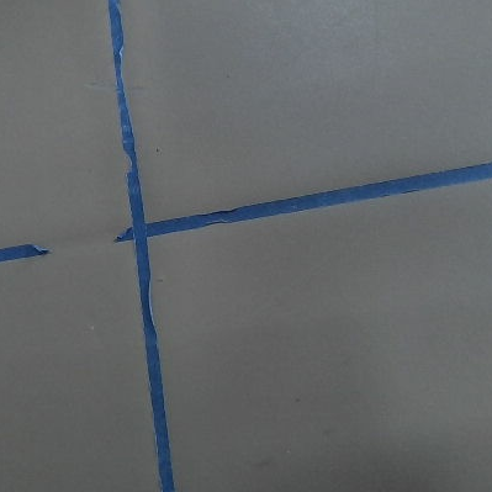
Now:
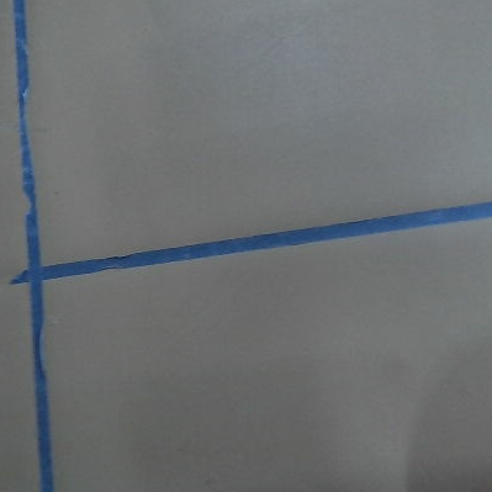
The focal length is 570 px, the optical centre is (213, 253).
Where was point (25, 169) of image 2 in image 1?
[124, 128]
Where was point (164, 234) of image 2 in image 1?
[270, 187]
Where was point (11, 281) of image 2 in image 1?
[116, 239]
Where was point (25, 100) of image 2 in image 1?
[121, 59]
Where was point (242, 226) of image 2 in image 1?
[351, 174]
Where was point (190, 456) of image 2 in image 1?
[306, 408]
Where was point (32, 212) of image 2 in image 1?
[134, 171]
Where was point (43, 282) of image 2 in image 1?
[148, 239]
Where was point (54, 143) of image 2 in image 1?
[153, 100]
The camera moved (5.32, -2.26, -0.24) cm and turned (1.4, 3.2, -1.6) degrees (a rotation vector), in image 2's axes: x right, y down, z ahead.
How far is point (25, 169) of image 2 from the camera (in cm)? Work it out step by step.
Same point in image 1: (124, 128)
Lens distortion: small
With the camera's turn undone = (124, 128) rotated by (-1.4, -3.2, 1.6) degrees = (95, 138)
Shift in x = 95 − 25 = 70 px
Pixels from centre = 95 − 213 = -118 px
Depth = (focal length × move right − pixels from centre × move ahead) ÷ shift = (570 × 5.32 − (-118) × (-0.24)) ÷ 70 = (3032.4 − 28.32) ÷ 70 = 3004.08 ÷ 70 = 42.9 cm
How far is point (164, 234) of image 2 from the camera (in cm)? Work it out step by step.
Same point in image 1: (270, 187)
Lens distortion: small
With the camera's turn undone = (270, 187) rotated by (-1.4, -3.2, 1.6) degrees = (240, 202)
Shift in x = 240 − 164 = 76 px
Pixels from centre = 240 − 213 = 27 px
Depth = (focal length × move right − pixels from centre × move ahead) ÷ shift = (570 × 5.32 − 27 × (-0.24)) ÷ 76 = (3032.4 − (-6.48)) ÷ 76 = 3038.88 ÷ 76 = 40.0 cm
